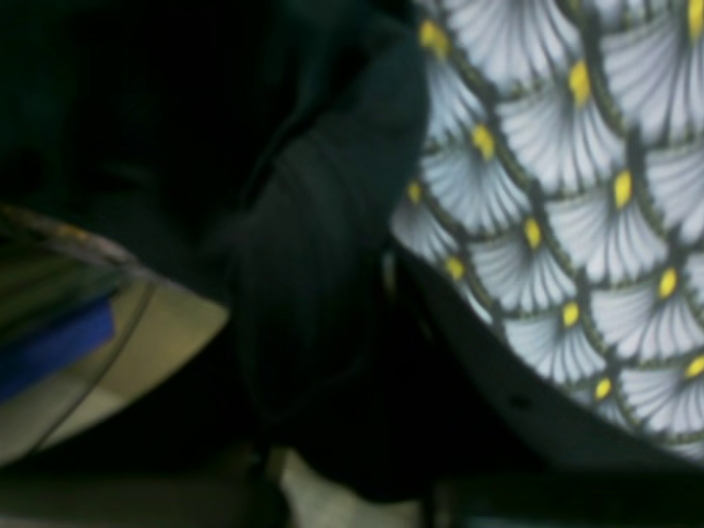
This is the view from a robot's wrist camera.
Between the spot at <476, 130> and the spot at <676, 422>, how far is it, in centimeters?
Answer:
approx. 12.0 cm
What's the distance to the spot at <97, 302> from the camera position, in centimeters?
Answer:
approx. 41.1 cm
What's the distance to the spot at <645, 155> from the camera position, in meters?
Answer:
approx. 0.105 m
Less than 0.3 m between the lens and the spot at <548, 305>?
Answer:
yes
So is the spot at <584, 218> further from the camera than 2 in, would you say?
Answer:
yes
